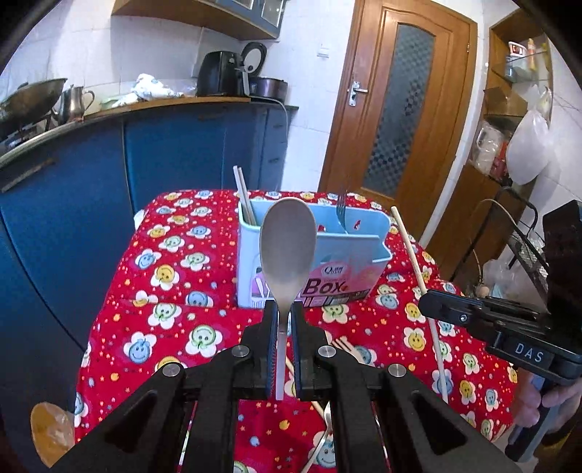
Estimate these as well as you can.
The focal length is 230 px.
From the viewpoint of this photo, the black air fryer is 83.0 cm away.
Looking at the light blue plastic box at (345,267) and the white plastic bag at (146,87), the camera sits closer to the light blue plastic box.
